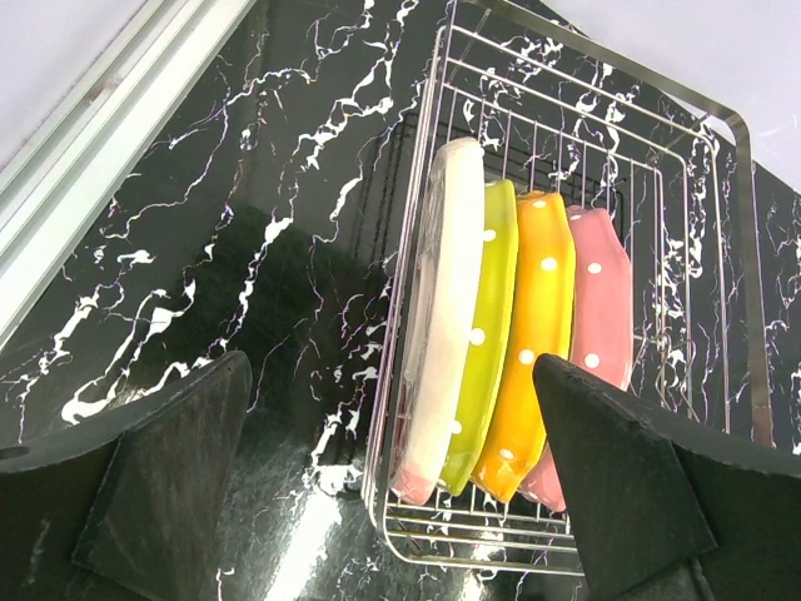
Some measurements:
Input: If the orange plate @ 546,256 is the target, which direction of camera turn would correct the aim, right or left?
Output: Right
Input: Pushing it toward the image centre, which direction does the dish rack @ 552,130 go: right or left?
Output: Left
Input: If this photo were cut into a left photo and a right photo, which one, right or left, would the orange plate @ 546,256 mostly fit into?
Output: Right
